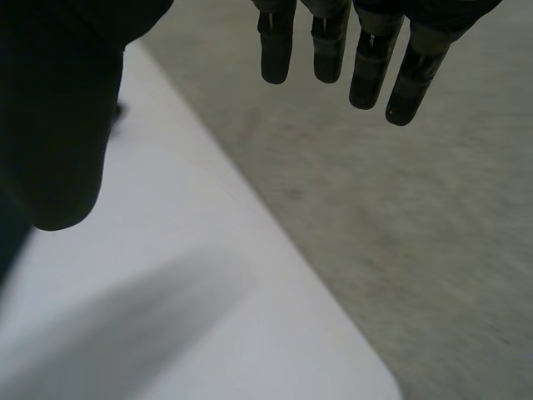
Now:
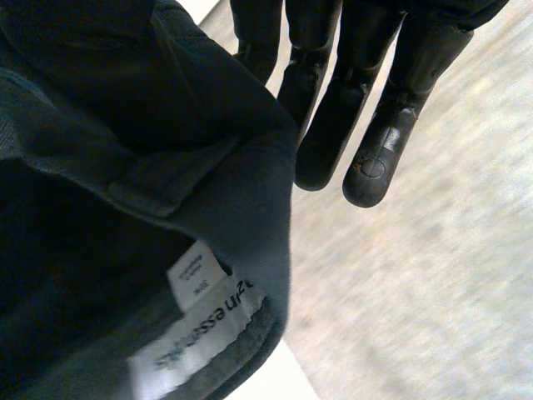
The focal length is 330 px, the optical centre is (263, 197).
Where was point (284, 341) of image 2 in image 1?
[273, 216]
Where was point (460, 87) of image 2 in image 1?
out of view
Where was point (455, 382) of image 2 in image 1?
[444, 229]
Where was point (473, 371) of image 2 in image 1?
[461, 215]
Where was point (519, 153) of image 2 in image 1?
out of view
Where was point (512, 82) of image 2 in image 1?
out of view
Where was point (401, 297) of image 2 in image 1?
[391, 152]
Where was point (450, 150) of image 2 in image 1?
out of view
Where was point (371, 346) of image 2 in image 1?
[361, 207]
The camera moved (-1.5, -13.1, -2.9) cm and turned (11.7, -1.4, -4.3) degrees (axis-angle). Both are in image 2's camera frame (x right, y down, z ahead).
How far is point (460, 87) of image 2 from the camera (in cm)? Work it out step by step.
In image 1: out of view, so can't triangulate
Estimated depth ≈ 60.3 cm
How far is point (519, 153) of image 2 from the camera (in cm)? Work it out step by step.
In image 1: out of view, so can't triangulate
Estimated depth ≈ 55.4 cm
